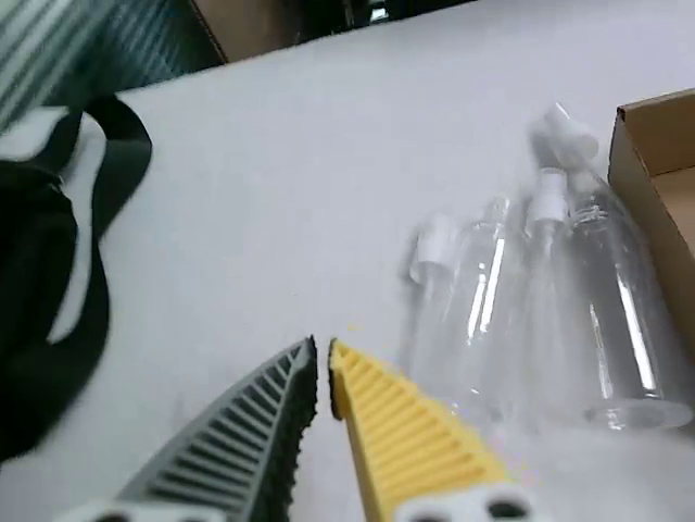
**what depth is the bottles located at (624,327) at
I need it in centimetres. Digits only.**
24.1

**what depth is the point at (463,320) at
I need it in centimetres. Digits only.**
26.1

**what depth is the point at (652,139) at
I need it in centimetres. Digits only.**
27.0

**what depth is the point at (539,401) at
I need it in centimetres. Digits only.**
23.4

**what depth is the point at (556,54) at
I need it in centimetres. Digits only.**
36.1

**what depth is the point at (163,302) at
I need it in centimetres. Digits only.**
32.9

